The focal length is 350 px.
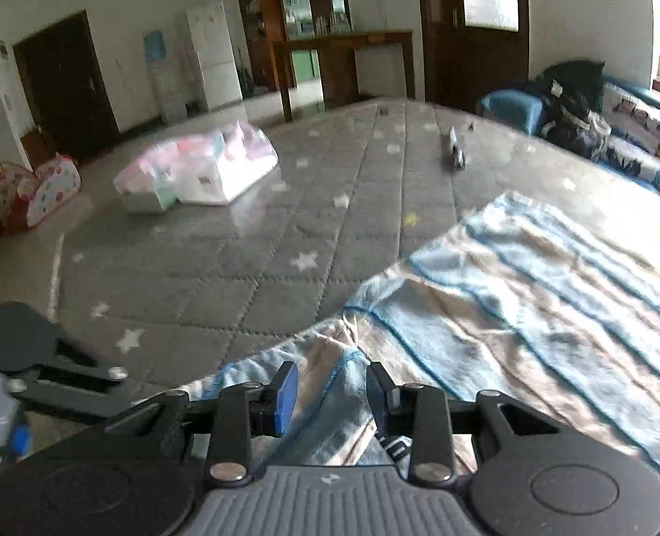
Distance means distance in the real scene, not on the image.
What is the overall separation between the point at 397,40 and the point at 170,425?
2.774m

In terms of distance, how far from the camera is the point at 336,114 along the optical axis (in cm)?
61.4

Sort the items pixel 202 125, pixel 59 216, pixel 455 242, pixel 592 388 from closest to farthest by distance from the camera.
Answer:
pixel 592 388
pixel 455 242
pixel 59 216
pixel 202 125

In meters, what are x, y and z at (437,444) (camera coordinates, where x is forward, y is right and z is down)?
(0.062, 0.022, 0.036)

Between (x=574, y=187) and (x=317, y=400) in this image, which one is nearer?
(x=317, y=400)

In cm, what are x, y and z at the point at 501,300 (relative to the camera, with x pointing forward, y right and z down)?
(22.0, 11.9, 2.2)

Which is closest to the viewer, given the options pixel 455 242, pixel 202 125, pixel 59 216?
pixel 455 242

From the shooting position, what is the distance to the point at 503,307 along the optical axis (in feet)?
0.707

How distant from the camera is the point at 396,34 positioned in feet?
6.962

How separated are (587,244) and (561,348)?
13.8 centimetres

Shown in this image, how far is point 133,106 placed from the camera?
11.783 ft

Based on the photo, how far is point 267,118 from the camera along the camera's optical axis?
3.121 metres

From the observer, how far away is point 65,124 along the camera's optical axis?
3.128 meters

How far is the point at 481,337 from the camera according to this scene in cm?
20.2

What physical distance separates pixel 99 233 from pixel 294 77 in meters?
4.429

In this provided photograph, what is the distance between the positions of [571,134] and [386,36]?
1639 mm

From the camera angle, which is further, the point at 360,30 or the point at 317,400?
the point at 360,30

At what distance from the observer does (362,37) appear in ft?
6.721

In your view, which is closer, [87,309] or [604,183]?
[87,309]

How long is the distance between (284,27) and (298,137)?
14.105 feet

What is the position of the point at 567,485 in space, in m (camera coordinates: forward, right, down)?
(0.041, 0.041, 0.037)

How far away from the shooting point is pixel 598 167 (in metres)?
0.386

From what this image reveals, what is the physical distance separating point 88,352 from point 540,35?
2283mm
